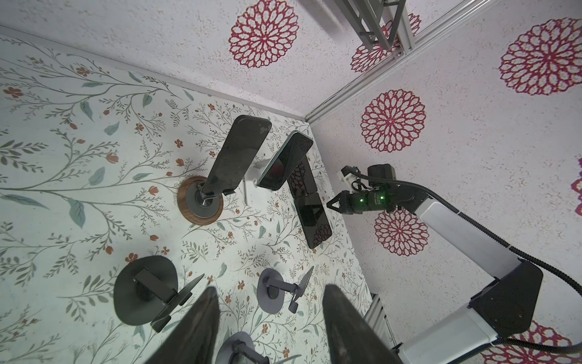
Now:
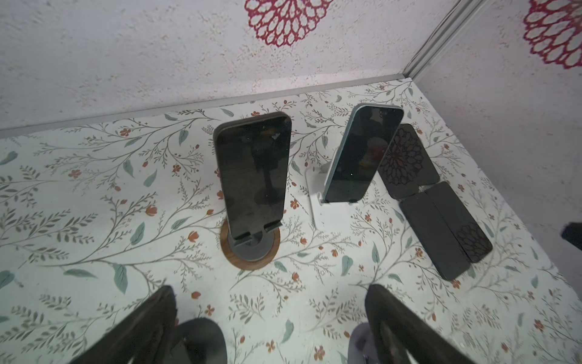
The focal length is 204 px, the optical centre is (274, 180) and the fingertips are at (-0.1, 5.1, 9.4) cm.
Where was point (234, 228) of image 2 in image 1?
[205, 186]
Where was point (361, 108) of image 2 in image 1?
[296, 132]
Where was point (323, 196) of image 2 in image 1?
[258, 181]
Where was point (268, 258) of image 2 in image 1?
[214, 218]
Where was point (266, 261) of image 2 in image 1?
[212, 220]
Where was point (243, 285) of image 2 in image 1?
[193, 235]
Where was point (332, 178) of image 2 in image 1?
[267, 170]
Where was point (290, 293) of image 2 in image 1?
[226, 245]
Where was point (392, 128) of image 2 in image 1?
[304, 151]
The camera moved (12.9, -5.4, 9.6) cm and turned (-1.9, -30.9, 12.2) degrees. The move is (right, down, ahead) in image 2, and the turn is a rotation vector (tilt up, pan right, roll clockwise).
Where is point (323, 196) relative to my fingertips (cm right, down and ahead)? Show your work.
Match in image 1: (258, 181)
Lens distortion: small
Without the rotation = (258, 181) rotated by (1.9, 30.9, -12.2) degrees = (374, 165)
Disparity in x = 374 - 323 = 51 px
Pixels from centre = 374 - 274 = 100 px
Depth = (focal length * move right - pixels from centre * move ahead) / disparity = (204 * 12.9 - 100 * 9.6) / 51 = (2631.6 - 960) / 51 = 1671.6 / 51 = 32.8 cm
Right of the camera ≈ 7.9 cm
Down from the camera ≈ 2.4 cm
From the fingertips = (right, down, depth) - fingertips = (7.9, 2.4, 32.8) - (-0.1, 5.1, 9.4) = (8.0, -2.7, 23.4) cm
Between the fingers? no
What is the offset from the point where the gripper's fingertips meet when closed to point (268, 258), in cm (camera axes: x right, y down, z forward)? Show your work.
Match in image 1: (214, 218)
Lens distortion: small
Without the rotation = (214, 218) rotated by (1.9, 30.9, -12.2) degrees = (335, 211)
Disparity in x = 335 - 268 = 67 px
Pixels from centre = 335 - 274 = 61 px
Depth = (focal length * move right - pixels from centre * move ahead) / disparity = (204 * 12.9 - 61 * 9.6) / 67 = (2631.6 - 585.6) / 67 = 2046 / 67 = 30.5 cm
Right of the camera ≈ -0.8 cm
Down from the camera ≈ 10.9 cm
From the fingertips = (right, down, depth) - fingertips = (-0.8, 10.9, 30.5) - (-0.1, 5.1, 9.4) = (-0.7, 5.8, 21.1) cm
Between the fingers? no
